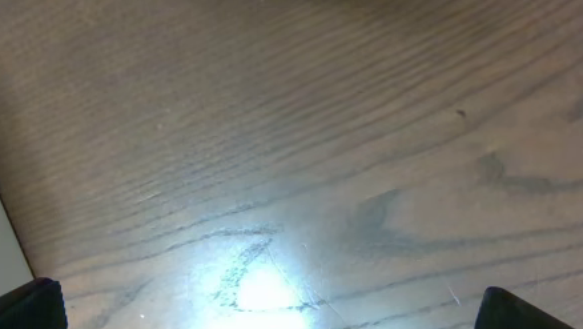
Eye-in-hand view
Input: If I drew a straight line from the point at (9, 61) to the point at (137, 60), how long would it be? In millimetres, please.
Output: About 75 millimetres, straight-line.
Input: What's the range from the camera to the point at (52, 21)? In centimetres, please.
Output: Maybe 23.2 centimetres.
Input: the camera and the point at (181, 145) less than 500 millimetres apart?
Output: Yes
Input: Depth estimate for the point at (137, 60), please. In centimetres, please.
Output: It's roughly 23.6 centimetres from the lens.
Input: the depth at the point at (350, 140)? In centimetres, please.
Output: The camera is 24.4 centimetres from the point at (350, 140).
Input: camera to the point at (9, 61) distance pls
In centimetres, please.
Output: 23.6 centimetres from the camera.
